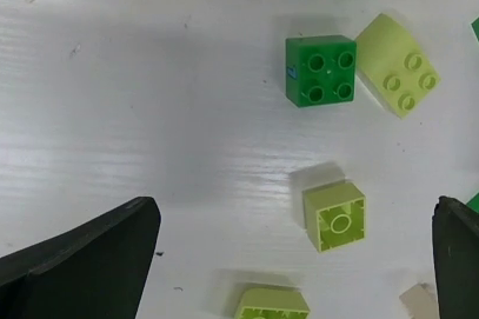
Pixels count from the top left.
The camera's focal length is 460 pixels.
(1) If the lime brick seen at [396, 70] were pushed directly away from the centre of the photo, which way would it move in the image, right or left? Return JSON.
Solution: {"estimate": "right"}
(2) Which side of the lime brick seen at [396, 70] would you tap to send it toward the middle of the picture, left or right? Return JSON.
Solution: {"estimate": "right"}
